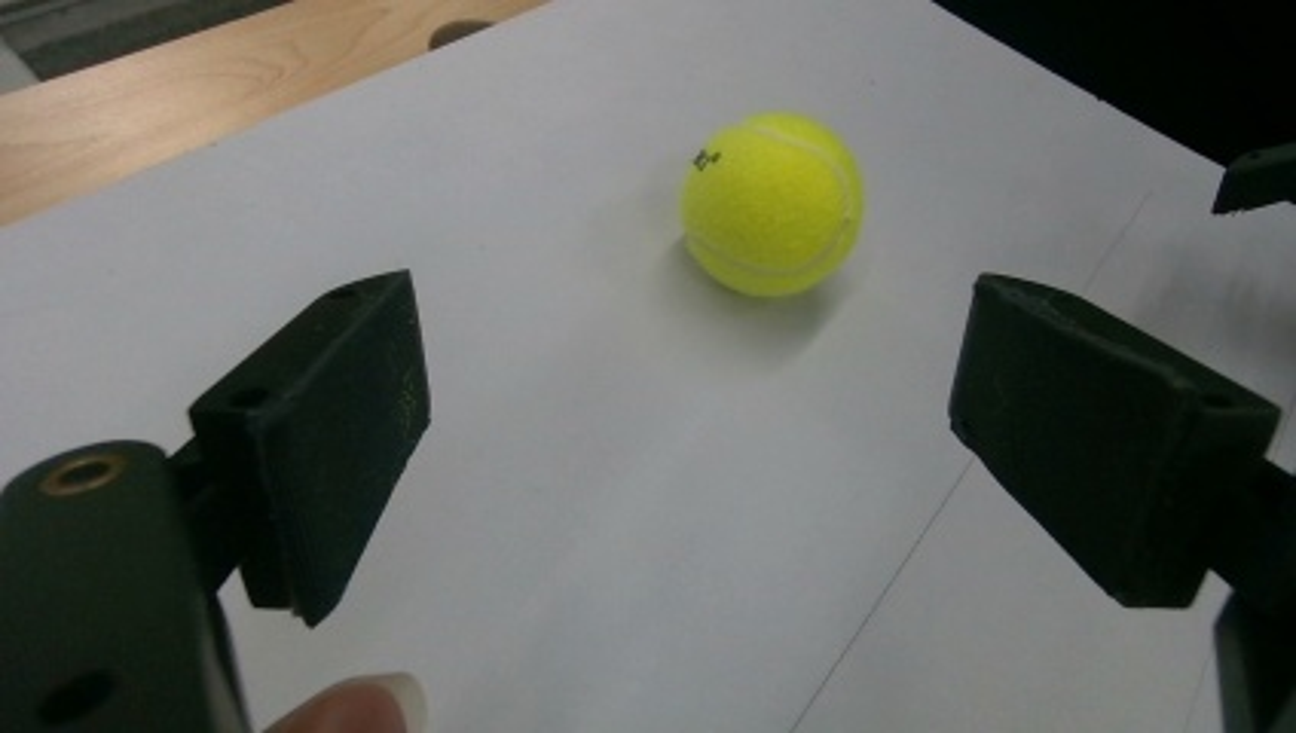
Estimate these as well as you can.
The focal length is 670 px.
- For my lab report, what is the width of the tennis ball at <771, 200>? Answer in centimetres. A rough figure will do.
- 6 centimetres.
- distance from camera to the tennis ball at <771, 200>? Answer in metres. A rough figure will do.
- 0.22 metres.
